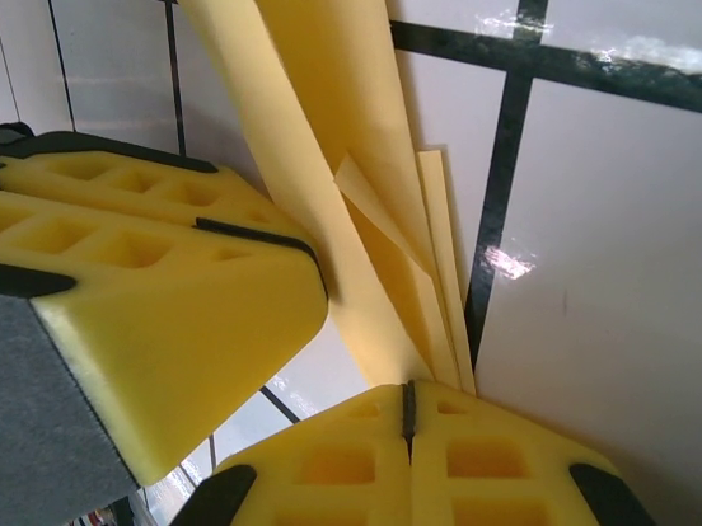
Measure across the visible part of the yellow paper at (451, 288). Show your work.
True span: about 4.1 cm
Edge pixels: (429, 152), (469, 391)
Span in the image = sqrt((469 - 429)^2 + (391 - 152)^2) = 242 px
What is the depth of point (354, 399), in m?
0.082
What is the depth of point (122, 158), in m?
0.106
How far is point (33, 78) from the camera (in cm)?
23.0
